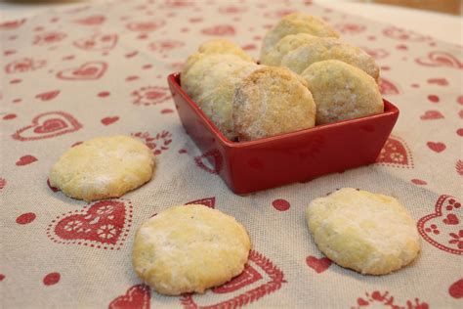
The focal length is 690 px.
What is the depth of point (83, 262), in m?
0.366
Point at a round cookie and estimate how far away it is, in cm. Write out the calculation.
Location: (189, 249)
Edges: (133, 257), (250, 242)
Size in the image = √((250 - 133)² + (257 - 242)²) = 118 px
Physical size ≈ 6.1 cm
Depth = focal length · physical size / size in the image = 690 · 6.1 / 118 = 35.7 cm
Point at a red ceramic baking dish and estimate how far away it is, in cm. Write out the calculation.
Location: (284, 148)
Edges: (196, 144), (380, 150)
Size in the image = √((380 - 196)² + (150 - 144)²) = 184 px
Physical size ≈ 10.9 cm
Depth = focal length · physical size / size in the image = 690 · 10.9 / 184 = 40.9 cm
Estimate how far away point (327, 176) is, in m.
0.426
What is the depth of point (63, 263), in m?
0.366
